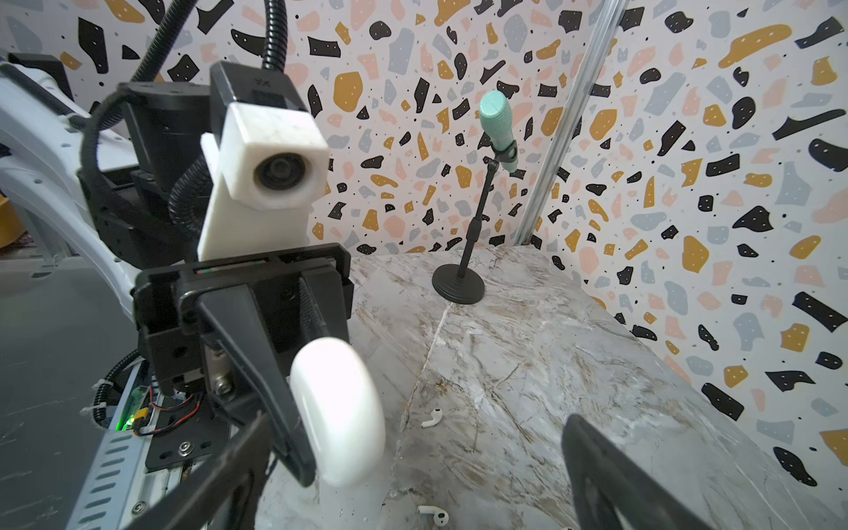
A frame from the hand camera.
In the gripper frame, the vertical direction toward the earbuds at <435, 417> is down.
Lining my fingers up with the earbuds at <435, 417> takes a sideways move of 3 centimetres right.
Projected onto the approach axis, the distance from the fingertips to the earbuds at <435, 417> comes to 20 centimetres.
